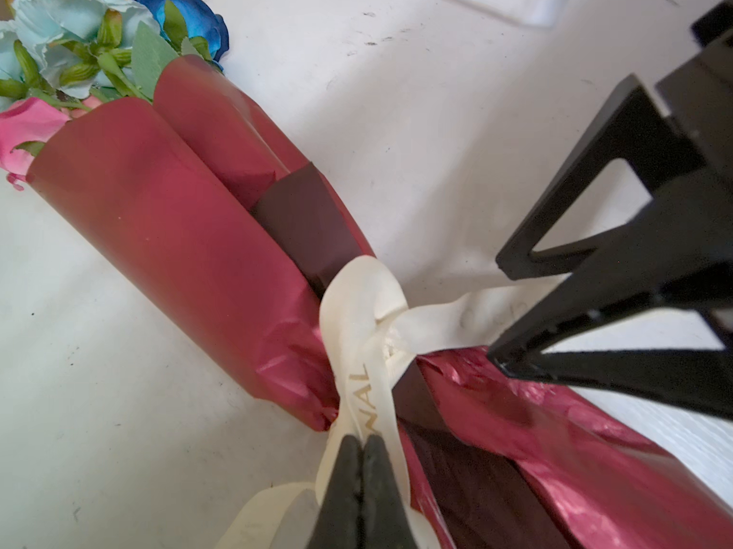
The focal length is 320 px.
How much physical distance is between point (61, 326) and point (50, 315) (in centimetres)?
1.3

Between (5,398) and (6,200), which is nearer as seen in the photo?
(5,398)

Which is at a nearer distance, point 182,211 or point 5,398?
point 182,211

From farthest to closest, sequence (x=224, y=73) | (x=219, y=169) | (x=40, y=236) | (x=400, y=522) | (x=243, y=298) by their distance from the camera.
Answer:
1. (x=224, y=73)
2. (x=40, y=236)
3. (x=219, y=169)
4. (x=243, y=298)
5. (x=400, y=522)

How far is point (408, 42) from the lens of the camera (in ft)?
0.870

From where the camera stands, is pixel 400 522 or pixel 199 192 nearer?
pixel 400 522

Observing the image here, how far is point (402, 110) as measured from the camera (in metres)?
0.239

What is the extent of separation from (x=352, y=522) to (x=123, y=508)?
0.176 meters

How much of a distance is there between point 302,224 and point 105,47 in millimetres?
203

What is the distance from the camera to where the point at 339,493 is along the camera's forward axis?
7.0 centimetres

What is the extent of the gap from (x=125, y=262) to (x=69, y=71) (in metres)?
0.163

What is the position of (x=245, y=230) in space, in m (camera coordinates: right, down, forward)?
(-0.052, -0.017, 0.136)

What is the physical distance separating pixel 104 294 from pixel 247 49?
0.231 m

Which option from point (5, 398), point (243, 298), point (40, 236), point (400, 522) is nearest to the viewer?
point (400, 522)

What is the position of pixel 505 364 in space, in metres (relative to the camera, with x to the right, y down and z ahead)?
(0.047, 0.028, 0.109)

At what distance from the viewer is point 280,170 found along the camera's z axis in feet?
0.492

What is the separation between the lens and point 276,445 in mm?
168

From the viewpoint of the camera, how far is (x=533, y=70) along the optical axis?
0.774 feet

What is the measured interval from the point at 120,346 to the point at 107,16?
0.648 feet

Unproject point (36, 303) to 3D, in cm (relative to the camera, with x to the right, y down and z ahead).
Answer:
(-23.2, 1.9, 22.2)

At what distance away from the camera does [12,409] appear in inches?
7.72

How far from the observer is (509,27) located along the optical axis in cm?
25.5

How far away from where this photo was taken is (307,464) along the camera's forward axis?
163 mm
